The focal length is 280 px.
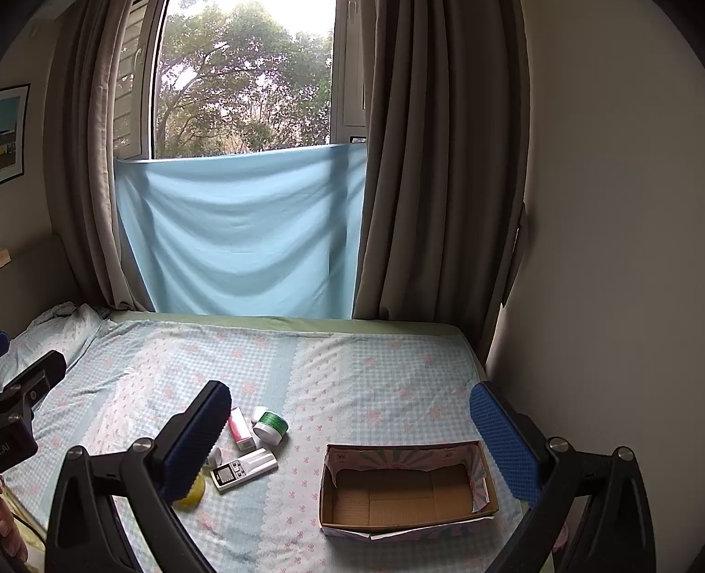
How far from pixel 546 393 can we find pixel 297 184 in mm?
1143

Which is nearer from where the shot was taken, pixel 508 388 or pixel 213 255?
pixel 508 388

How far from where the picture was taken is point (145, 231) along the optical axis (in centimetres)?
109.4

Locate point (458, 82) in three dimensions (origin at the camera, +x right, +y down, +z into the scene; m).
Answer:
(0.338, -0.658, 0.684)

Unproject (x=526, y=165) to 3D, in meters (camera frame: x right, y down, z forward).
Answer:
(0.566, -0.405, 0.735)

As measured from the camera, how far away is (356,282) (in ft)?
3.439

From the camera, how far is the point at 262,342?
89.9 centimetres

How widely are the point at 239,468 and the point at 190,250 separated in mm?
1006

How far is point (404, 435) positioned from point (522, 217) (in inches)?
30.03

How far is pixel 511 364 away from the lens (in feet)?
2.930

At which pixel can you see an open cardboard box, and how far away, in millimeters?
(405, 490), 471 millimeters

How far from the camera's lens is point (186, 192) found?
104.1 cm

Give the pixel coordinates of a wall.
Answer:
[625, 264]

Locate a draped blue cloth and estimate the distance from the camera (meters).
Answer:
(242, 237), 1.137 meters

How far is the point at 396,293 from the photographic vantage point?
3.386ft

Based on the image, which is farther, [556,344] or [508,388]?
[508,388]

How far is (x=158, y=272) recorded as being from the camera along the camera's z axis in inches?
46.93

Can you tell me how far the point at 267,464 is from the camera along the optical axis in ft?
1.679

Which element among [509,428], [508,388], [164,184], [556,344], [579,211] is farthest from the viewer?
[164,184]

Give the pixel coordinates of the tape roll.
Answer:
[192, 493]

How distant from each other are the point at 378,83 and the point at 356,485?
107.2 cm
